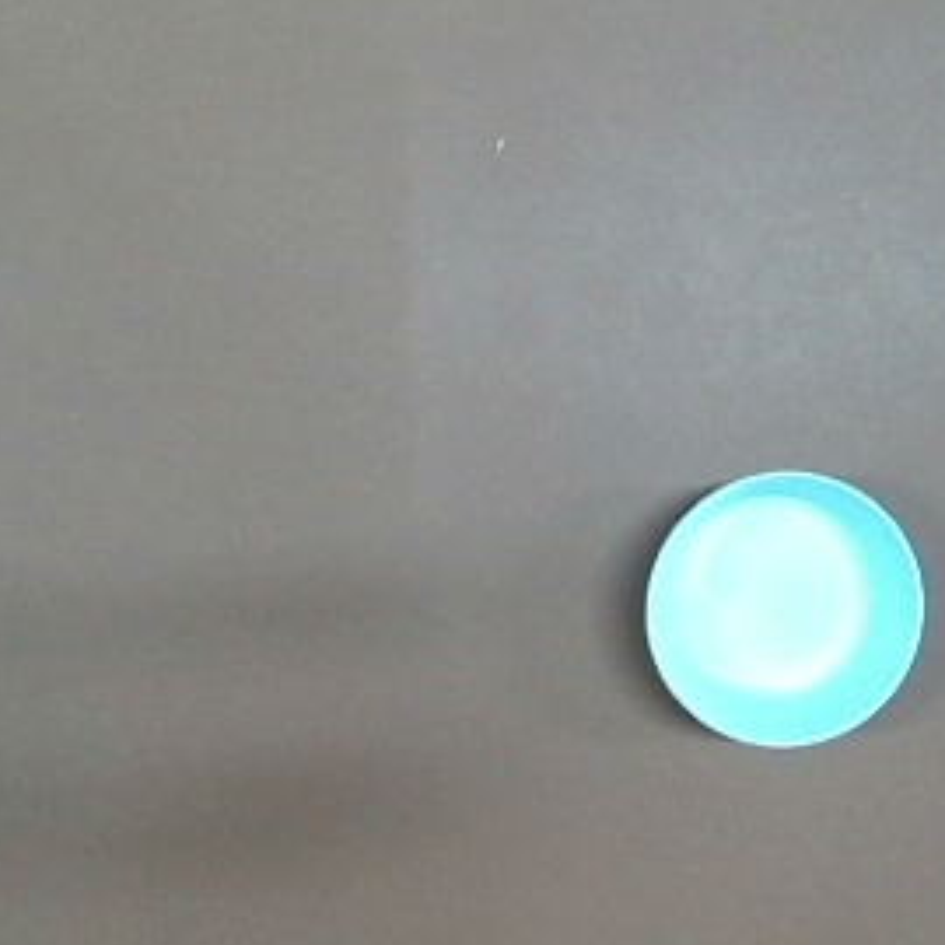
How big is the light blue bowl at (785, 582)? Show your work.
True span ≈ 12.3 cm
Edge pixels: (785, 474), (785, 747)
Apparent span = 747 - 474 = 273 px
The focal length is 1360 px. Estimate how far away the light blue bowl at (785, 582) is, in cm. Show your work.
Depth = focal length * true span / apparent span = 1360 * 12.3 / 273 = 61.3 cm
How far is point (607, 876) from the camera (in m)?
0.650
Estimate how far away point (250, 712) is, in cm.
64.1
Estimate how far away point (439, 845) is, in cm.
64.9
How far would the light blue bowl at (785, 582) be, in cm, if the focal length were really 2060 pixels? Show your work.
Depth = focal length * true span / apparent span = 2060 * 12.3 / 273 = 92.8 cm
